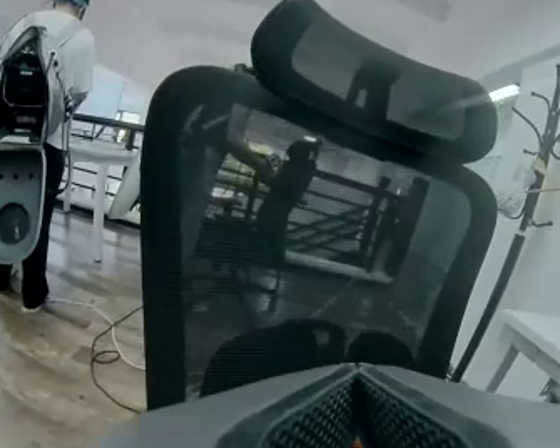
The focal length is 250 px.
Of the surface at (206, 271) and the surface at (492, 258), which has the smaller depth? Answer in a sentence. From the camera's viewpoint, the closer of the surface at (206, 271) and the surface at (492, 258) is the surface at (206, 271).
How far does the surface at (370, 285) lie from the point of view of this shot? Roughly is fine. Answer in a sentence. Along the camera's viewing axis, the surface at (370, 285) is 0.32m out.
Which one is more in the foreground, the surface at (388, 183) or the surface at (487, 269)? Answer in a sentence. Looking at the surface at (388, 183) and the surface at (487, 269), the camera sits closer to the surface at (388, 183).
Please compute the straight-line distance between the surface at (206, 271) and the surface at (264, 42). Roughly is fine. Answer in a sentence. The straight-line distance between the surface at (206, 271) and the surface at (264, 42) is 0.26m.
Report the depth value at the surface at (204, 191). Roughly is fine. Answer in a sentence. From the lens, the surface at (204, 191) is about 0.29m away.
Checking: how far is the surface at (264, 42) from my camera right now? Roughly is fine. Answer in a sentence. From the look of it, the surface at (264, 42) is 0.26m from the camera.
